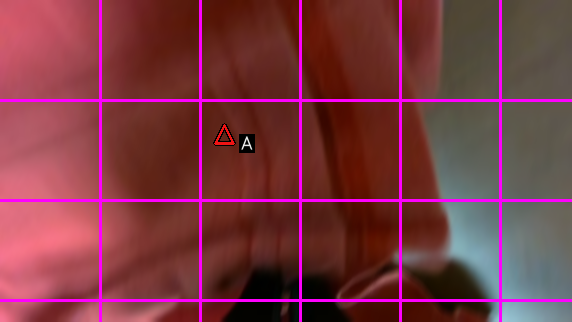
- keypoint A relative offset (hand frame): 1.6 cm left, 4.4 cm up, 0.5 cm forward
